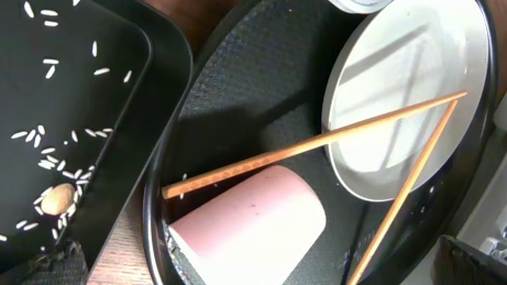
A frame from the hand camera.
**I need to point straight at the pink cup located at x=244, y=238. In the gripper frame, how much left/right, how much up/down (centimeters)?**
Left by 0.9 centimeters, down by 7.2 centimeters

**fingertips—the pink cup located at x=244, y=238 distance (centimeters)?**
About 11.2 centimeters

